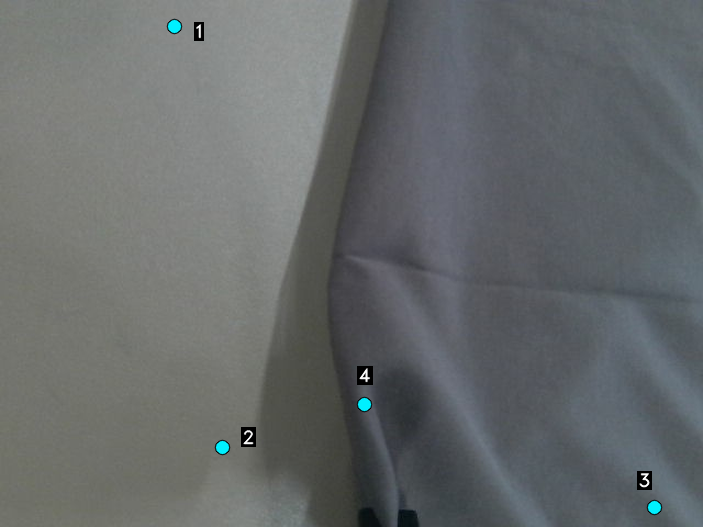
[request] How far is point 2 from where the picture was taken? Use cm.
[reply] Point 2 sits 15.1 cm from the camera.
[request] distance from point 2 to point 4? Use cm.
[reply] Taking depth into account, point 2 and point 4 are 4.4 cm apart.
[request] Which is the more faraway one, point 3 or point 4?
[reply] Comparing point 3 with point 4, the object at greater depth is point 3.
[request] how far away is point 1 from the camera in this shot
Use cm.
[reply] The distance from the camera to point 1 is 15.7 cm.
